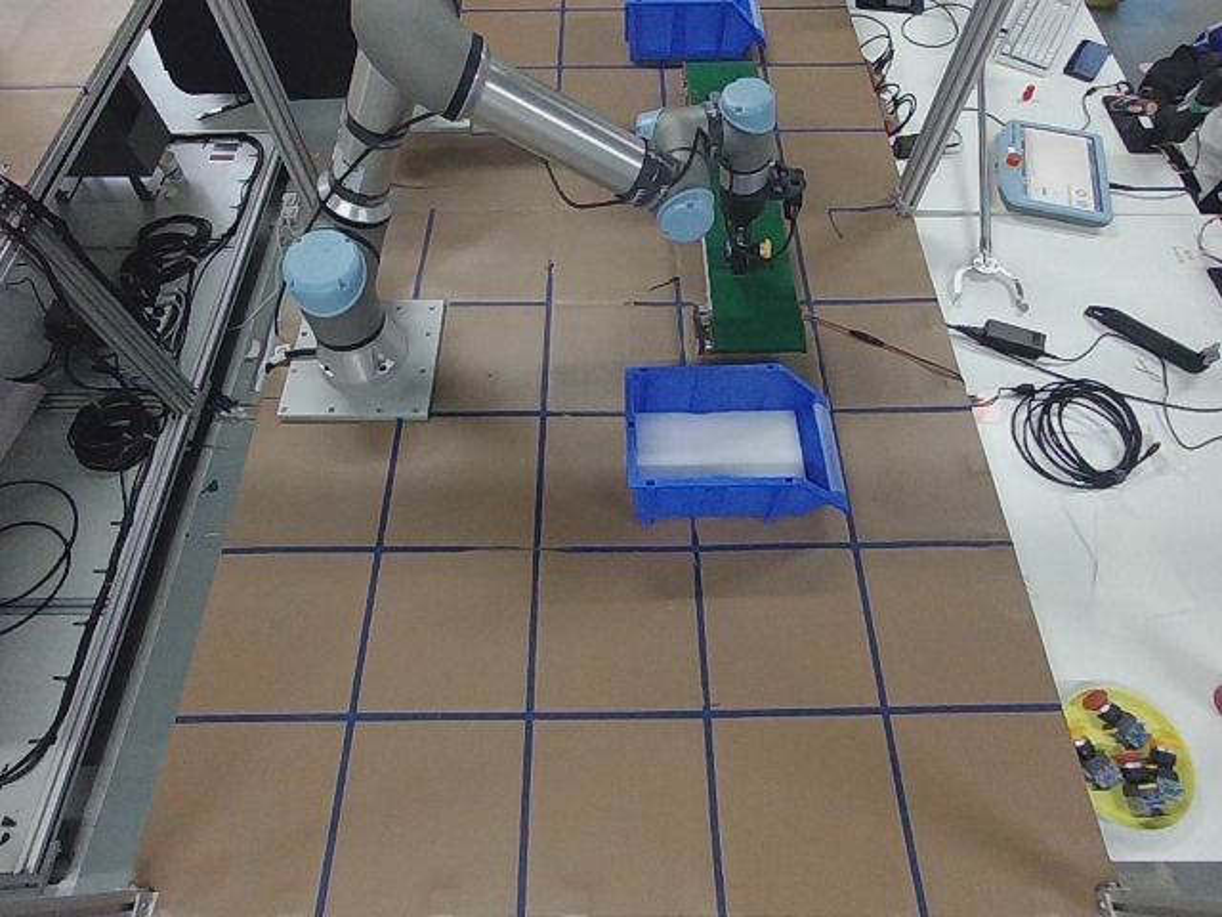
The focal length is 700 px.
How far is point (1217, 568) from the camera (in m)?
1.113
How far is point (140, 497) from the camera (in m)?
1.837
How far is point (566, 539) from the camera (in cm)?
106.7
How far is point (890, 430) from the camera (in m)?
1.155
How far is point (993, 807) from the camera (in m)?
0.883
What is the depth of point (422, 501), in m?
1.103
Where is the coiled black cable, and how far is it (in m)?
(1072, 432), 1.231 m
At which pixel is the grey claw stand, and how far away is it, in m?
(986, 264), 1.419 m
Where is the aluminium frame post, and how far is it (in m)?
(980, 39), 1.098 m
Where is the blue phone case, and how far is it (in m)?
(1089, 56), 1.855 m
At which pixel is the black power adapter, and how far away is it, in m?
(1001, 335), 1.329 m
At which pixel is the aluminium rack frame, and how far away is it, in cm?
(142, 276), 216.0 cm
